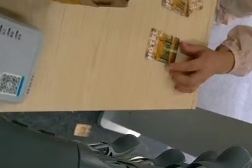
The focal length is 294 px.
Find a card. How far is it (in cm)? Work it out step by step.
Pixel: (161, 46)
Opposite edges: (159, 62), (168, 34)
Size in pixels = √((168 − 159)² + (62 − 34)²) = 29 px
Real size ≈ 5.4 cm
Distance from the camera = focal length × real size / size in pixels = 294 × 5.4 / 29 = 54.7 cm
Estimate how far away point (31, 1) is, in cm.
32.9
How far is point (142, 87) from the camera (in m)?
0.509
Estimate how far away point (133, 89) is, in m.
0.492
